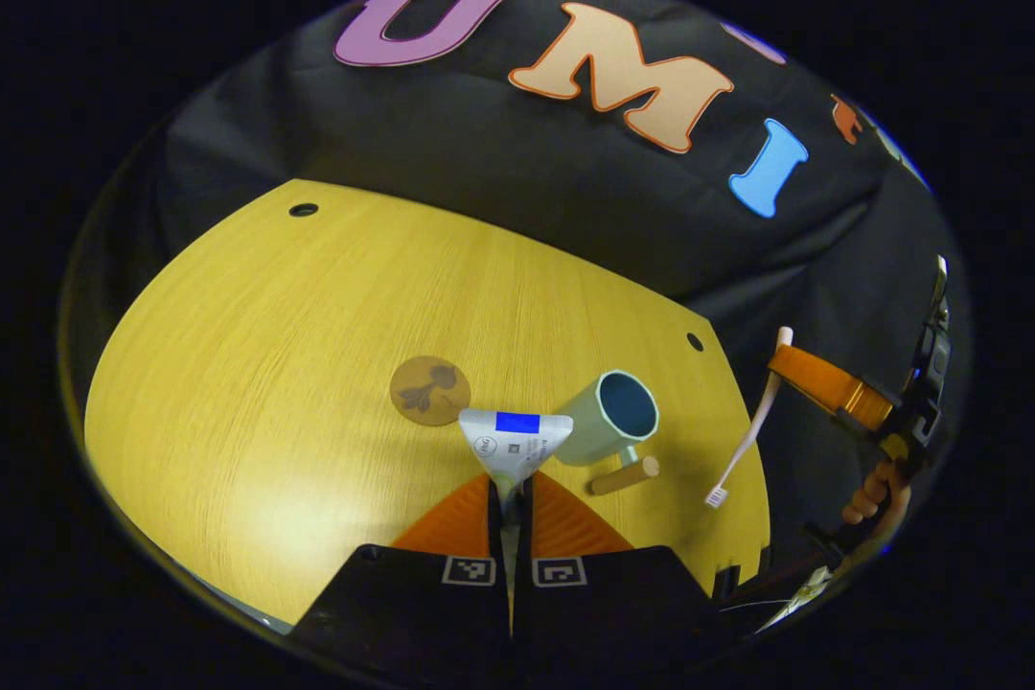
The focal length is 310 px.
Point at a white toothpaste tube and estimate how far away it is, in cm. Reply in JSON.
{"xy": [513, 439], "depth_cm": 12.3}
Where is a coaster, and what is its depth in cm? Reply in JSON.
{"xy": [427, 389], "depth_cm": 30.0}
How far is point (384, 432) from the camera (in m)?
0.254
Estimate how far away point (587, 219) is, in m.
0.530
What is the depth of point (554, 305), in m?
0.487
